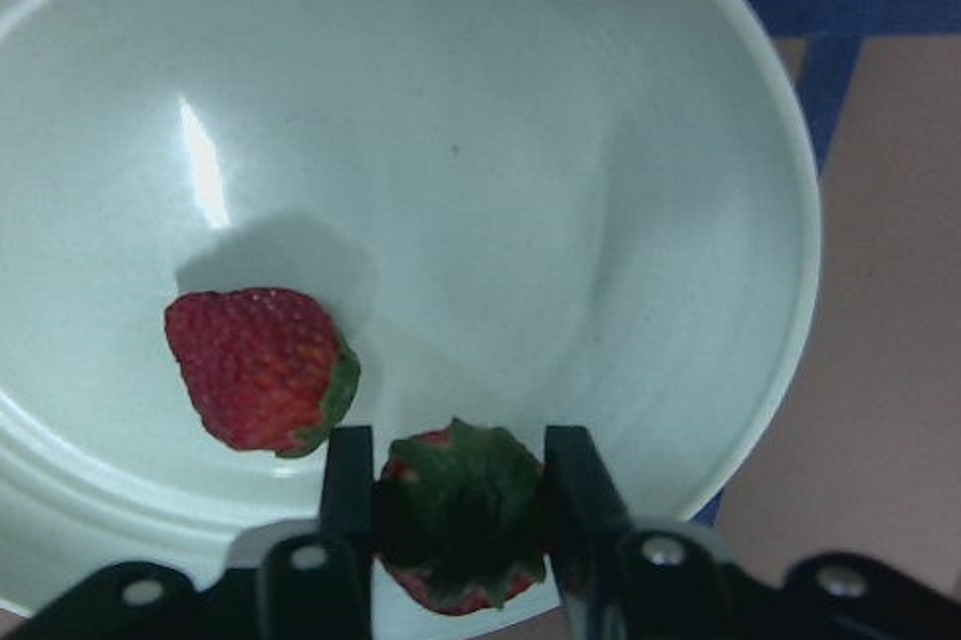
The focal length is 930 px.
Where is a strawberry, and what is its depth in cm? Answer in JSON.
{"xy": [268, 365], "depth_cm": 17.0}
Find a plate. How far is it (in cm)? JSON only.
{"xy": [106, 48], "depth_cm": 15.4}
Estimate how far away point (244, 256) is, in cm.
18.0
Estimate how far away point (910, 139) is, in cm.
17.7
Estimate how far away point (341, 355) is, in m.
0.179
